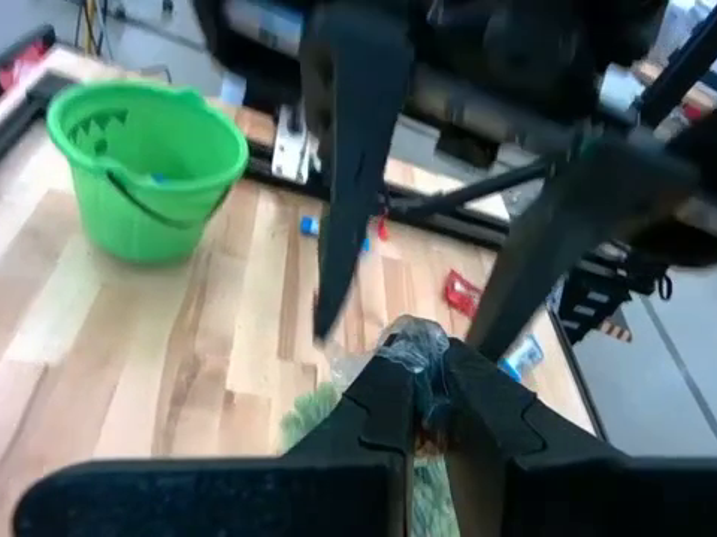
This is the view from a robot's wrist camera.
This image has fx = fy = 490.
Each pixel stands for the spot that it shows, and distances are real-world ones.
Straight-line distance, the point at (414,234) to the point at (632,445): 1.602 m.
Measured from the camera, the farther of the point at (414,234) and the point at (468,106) is the point at (414,234).
In camera coordinates, the point at (206,394) has a depth of 0.438 m.
Relative to the camera, the point at (632,445) sits at a depth of 1.781 m.
The point at (82,193) and the point at (206,394) are 0.208 m apart.
Between the point at (82,193) and the point at (508,214), the one closer to the camera is the point at (82,193).
The point at (626,318) is at a depth of 2.396 m.
